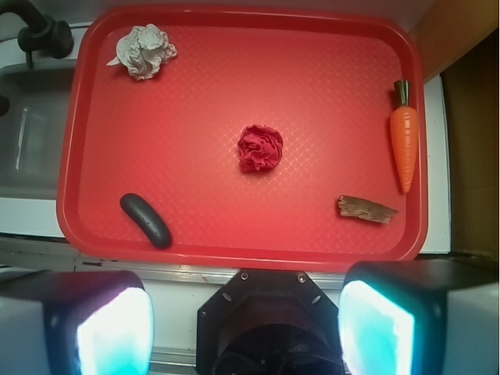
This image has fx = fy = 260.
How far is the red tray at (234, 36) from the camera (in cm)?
30.0
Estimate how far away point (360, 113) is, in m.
0.303
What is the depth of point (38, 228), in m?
0.307
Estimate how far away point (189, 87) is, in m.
0.304
